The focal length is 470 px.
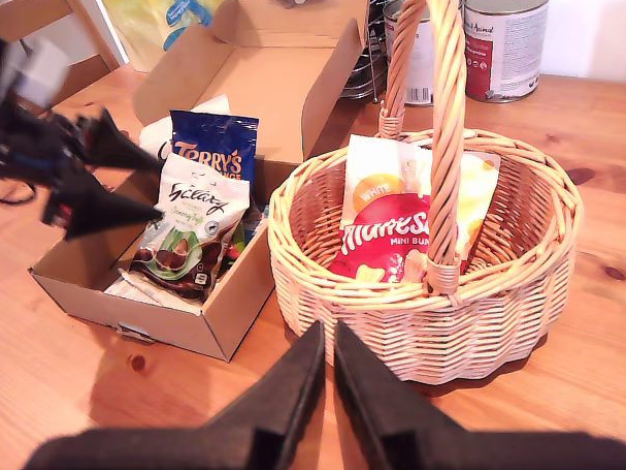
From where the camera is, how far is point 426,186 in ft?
1.129

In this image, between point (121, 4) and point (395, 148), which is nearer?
point (395, 148)

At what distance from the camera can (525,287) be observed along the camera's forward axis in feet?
0.887

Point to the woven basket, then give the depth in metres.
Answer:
[541, 192], 0.319 metres

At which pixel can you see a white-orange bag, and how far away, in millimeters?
[383, 178], 346 millimeters

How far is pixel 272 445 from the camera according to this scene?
0.065 m

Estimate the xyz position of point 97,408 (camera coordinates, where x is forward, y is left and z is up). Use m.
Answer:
(0.389, 0.177, -0.143)

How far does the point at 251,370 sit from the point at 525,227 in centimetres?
24.6

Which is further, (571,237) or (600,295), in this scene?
(600,295)

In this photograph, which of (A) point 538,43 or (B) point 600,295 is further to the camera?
(A) point 538,43

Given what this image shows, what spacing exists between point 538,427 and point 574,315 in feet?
0.337

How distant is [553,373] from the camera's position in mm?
338

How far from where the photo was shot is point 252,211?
513mm

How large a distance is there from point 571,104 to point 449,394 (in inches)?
17.04

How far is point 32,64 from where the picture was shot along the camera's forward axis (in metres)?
0.354

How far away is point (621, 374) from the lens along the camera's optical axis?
327mm

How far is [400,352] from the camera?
0.289 m

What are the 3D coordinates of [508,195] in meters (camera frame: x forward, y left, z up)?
(0.365, -0.154, 0.031)

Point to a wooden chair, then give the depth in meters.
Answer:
(37,19), 0.859 meters

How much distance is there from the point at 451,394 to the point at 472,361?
0.061m
